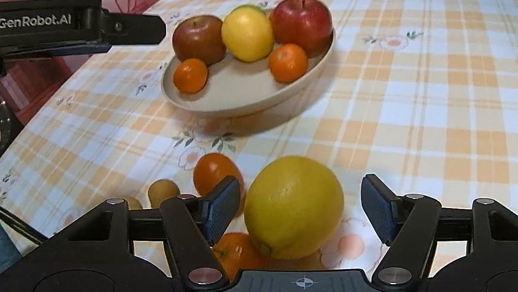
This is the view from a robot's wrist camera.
1. In a depth map where nearer surfaces are rendered brighter, which of the lemon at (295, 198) or the fruit at (197, 38) would appear brighter?
The lemon
2. If the camera were centred on the fruit at (197, 38) and should pan to centre the lemon, which pan direction would be an error, right or left?
Left
3. Suppose the robot is aiming for the lemon but is positioned above the fruit at (197, 38) by mistake. To fix this, should it move left or right?
Right
4. Advising a photographer using on-camera flash on two matching objects: which risks being overexposed, the lemon or the fruit at (197, 38)?
The lemon
5. Taking image rows numbered from the bottom, is the row of the fruit at (197, 38) minus the row of the lemon positive or negative?
Positive
